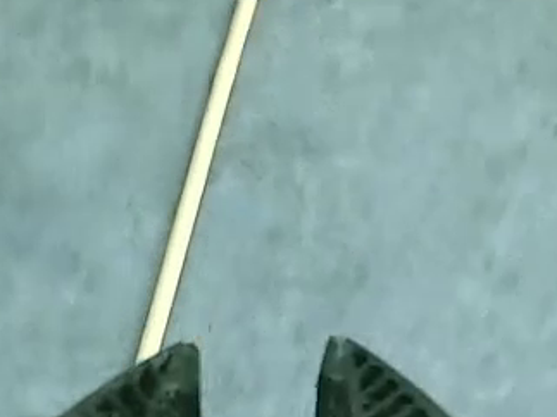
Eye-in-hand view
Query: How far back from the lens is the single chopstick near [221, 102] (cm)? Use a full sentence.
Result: The distance from the camera to the single chopstick near [221, 102] comes out to 24.3 centimetres.
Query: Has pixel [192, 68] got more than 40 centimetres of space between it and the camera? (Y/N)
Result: N
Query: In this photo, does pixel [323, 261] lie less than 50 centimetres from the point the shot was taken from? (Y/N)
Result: Y
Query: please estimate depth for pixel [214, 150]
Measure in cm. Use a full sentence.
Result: The estimated depth of pixel [214, 150] from the camera is 24.2 centimetres.
